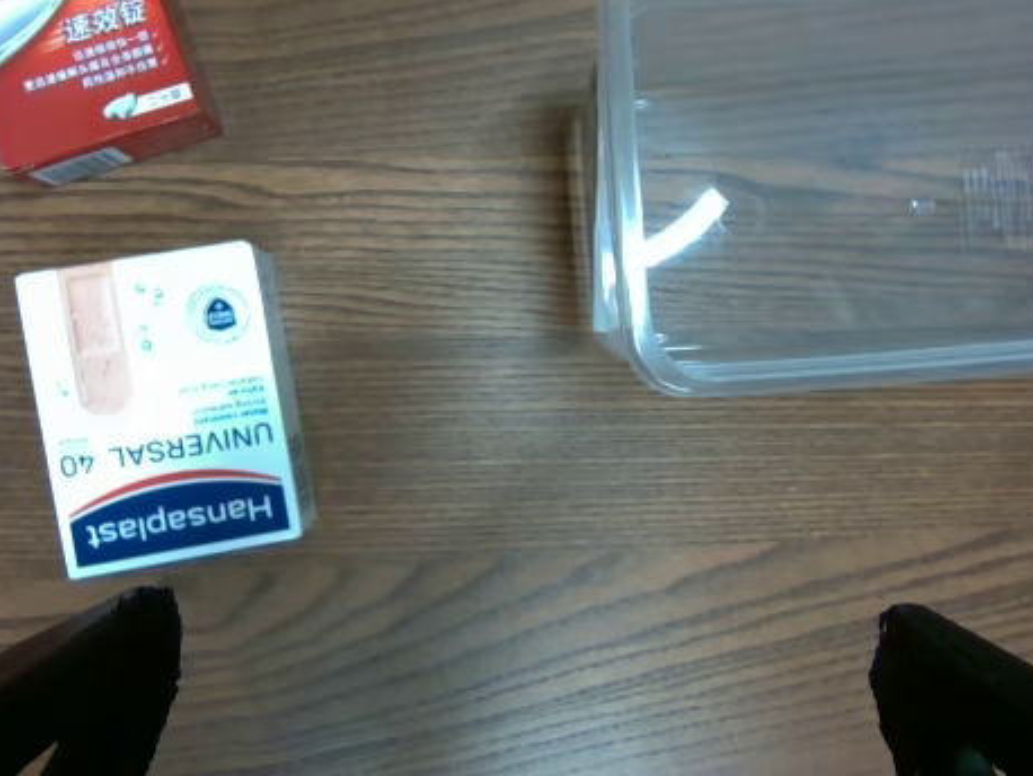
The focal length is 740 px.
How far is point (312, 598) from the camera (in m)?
0.294
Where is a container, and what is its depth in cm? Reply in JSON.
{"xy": [905, 201], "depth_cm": 31.7}
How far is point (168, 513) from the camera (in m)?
0.254
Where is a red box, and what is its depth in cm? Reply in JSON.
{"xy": [66, 30], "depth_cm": 25.3}
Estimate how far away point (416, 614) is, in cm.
29.8
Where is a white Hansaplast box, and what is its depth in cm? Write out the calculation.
Position in the image: (152, 328)
Opposite edges: (142, 259), (191, 555)
Apparent size = √((191 - 142)² + (555 - 259)²) = 300 px
Actual size ≈ 10.4 cm
Depth = focal length · actual size / apparent size = 740 · 10.4 / 300 = 25.7 cm
